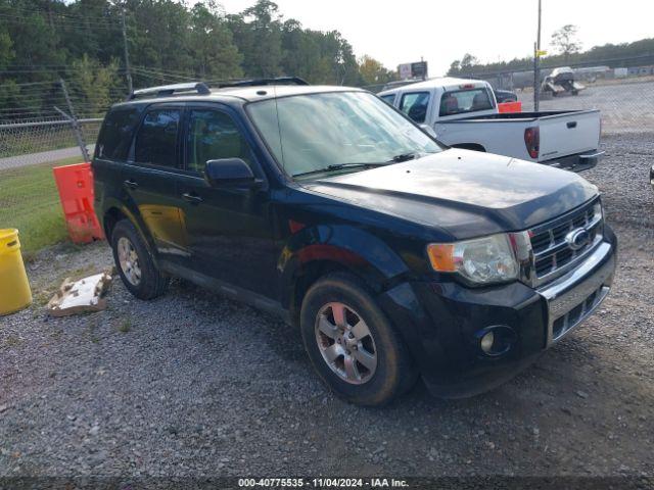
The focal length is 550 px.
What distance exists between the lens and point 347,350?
328 cm

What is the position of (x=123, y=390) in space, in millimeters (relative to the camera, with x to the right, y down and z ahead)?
(-1453, 1038, 3896)

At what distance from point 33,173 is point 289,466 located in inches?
603

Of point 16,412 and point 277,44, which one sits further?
point 277,44

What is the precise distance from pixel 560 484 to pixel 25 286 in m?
5.44

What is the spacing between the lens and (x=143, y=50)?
58062 millimetres

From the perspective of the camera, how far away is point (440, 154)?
4.20 m

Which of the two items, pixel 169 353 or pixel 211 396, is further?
pixel 169 353

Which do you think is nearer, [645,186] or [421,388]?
[421,388]

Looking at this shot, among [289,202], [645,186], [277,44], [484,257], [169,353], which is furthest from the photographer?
[277,44]

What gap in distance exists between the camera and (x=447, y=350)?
109 inches

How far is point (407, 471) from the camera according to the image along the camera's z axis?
282cm

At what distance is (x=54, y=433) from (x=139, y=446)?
671 millimetres

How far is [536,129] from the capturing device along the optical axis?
6.95m

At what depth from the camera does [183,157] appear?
4.39 meters

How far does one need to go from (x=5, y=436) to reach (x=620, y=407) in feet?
12.4

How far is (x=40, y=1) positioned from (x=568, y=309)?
62851 millimetres

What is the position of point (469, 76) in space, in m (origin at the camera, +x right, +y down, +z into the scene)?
(7.55, -8.96, 28.97)

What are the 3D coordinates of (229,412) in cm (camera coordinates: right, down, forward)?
(-62, 107, 348)

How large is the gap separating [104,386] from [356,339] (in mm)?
2012

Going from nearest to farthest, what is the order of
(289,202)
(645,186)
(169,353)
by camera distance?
(289,202) → (169,353) → (645,186)

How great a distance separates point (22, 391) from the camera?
407cm

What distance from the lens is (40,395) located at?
3979 millimetres
